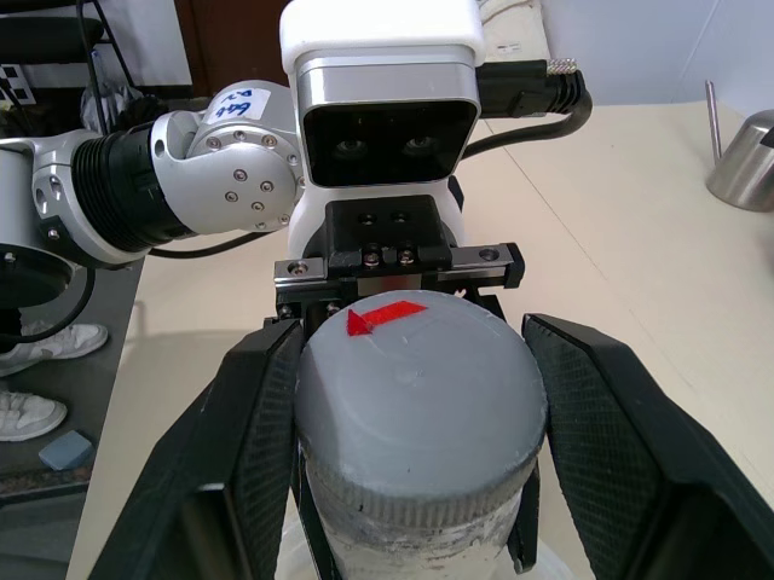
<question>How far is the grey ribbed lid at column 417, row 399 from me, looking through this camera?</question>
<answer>Approximately 8.6 cm.</answer>
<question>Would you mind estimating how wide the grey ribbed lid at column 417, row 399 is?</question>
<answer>I'd estimate 4.6 cm.</answer>
